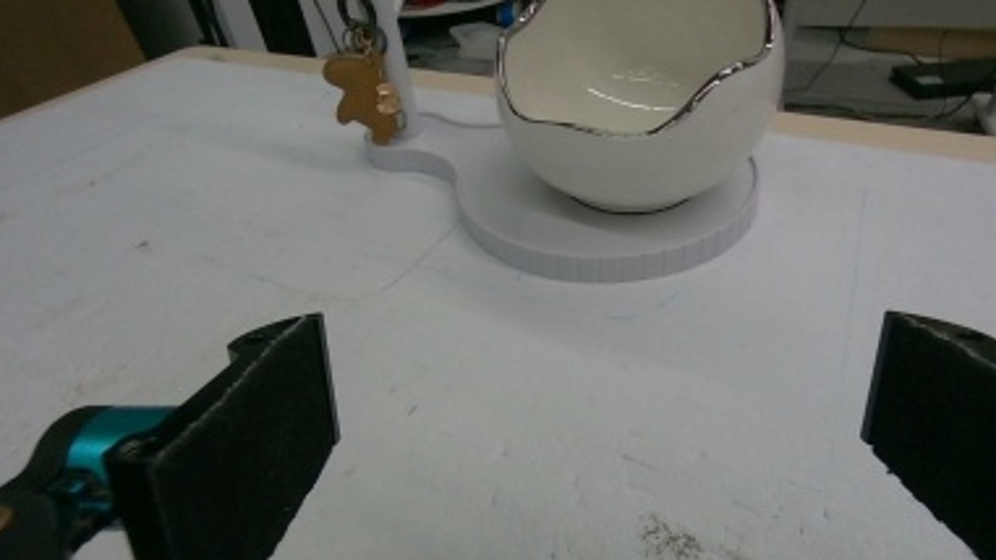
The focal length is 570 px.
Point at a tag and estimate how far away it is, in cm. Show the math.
Pixel: (369, 105)
Edge pixels: (353, 57), (380, 144)
Apparent span = √((380 − 353)² + (144 − 57)²) = 91 px
Physical span ≈ 5.2 cm
Distance = focal length × physical span / apparent span = 570 × 5.2 / 91 = 32.6 cm
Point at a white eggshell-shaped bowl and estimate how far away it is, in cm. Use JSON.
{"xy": [641, 79], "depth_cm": 31.2}
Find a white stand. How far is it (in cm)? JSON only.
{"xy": [989, 105], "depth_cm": 156.4}
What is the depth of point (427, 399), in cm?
22.7
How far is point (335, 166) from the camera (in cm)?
38.0
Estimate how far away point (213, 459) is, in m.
0.061
